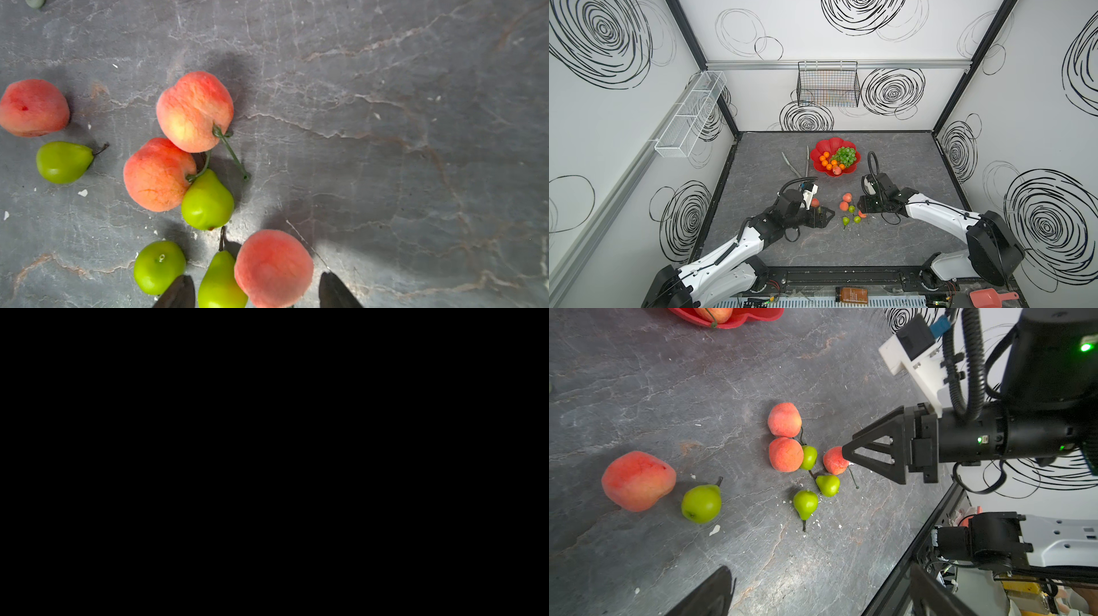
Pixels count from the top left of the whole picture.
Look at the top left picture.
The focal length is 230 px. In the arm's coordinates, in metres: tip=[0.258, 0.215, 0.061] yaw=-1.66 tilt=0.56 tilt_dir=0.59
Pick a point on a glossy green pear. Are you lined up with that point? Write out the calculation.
Glossy green pear: pixel (220, 286)
Going straight down, the gripper lands at: (267, 264)
Gap right in the picture ≈ -0.031 m
Gap up in the picture ≈ -0.023 m
Picture right, in the arm's axes = (cos(yaw), sin(yaw)) = (cos(-1.66), sin(-1.66)) = (-0.089, -0.996)
Picture up, in the arm's axes = (-sin(yaw), cos(yaw)) = (0.996, -0.089)
Move = gap right × picture right + gap up × picture up = -0.031 × (-0.089, -0.996) + (-0.023) × (0.996, -0.089) = (-0.020, 0.033) m
Goal = tip + move = (0.258, 0.215) + (-0.020, 0.033) = (0.238, 0.248) m
Distance to move = √((-0.020)² + 0.033²) = 0.039 m
Lined up (within 0.02 m)? 0.039 ≥ 0.02, so no
